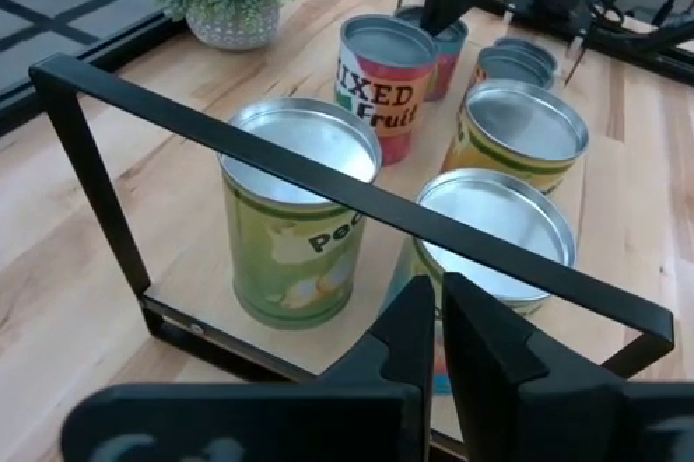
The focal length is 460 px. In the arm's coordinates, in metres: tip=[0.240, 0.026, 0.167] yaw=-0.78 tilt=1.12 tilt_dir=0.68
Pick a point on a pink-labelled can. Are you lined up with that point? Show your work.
Pink-labelled can: pixel (452, 37)
Where the gripper would land, going straight down: below the image
Gap right in the image ≈ 0.059 m
Gap up in the image ≈ 0.324 m
Image right, in the arm's axes = (cos(yaw), sin(yaw)) = (cos(-0.78), sin(-0.78)) = (0.711, -0.703)
Image up, in the arm's axes = (-sin(yaw), cos(yaw)) = (0.703, 0.711)
Move = gap right · image right + gap up · image up = 0.059 · (0.711, -0.703) + 0.324 · (0.703, 0.711) = (0.270, 0.189) m
Goal = tip + move = (0.240, 0.026) + (0.270, 0.189) = (0.510, 0.215) m
Distance to move = √(0.270² + 0.189²) = 0.330 m
Lined up (within 0.02 m)? 0.330 ≥ 0.02, so no
